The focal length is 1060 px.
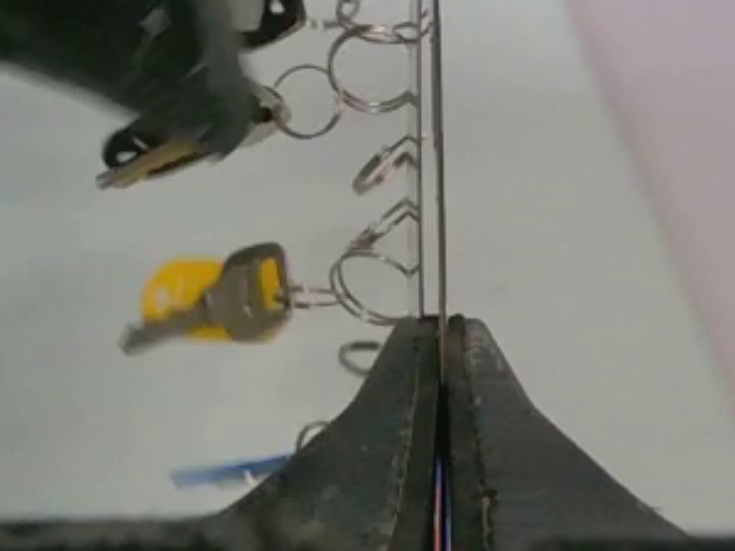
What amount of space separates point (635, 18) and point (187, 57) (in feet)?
2.005

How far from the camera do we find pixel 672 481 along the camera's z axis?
24.94 inches

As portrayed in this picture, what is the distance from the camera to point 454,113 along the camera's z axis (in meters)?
0.629

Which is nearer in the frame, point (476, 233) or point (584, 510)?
point (584, 510)

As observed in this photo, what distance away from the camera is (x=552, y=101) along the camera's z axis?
2.307ft

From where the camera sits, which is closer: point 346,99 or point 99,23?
point 99,23

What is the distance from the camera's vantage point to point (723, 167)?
0.704m

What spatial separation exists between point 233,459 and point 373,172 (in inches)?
7.33

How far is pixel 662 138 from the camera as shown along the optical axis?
0.734m

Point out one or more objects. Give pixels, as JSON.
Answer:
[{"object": "yellow-headed key", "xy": [209, 295]}]

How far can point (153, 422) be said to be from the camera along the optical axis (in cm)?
42.9

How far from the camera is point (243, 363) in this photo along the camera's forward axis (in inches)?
18.44

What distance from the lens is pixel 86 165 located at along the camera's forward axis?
45.4cm

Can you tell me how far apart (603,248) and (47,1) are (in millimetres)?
542

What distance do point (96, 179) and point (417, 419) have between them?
0.360 meters

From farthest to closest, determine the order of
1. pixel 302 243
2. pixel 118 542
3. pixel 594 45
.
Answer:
1. pixel 594 45
2. pixel 302 243
3. pixel 118 542

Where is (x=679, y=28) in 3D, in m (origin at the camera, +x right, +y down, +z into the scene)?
(0.219, -0.173, 0.715)

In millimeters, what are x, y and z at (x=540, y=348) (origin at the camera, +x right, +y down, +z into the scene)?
(100, 41, 600)
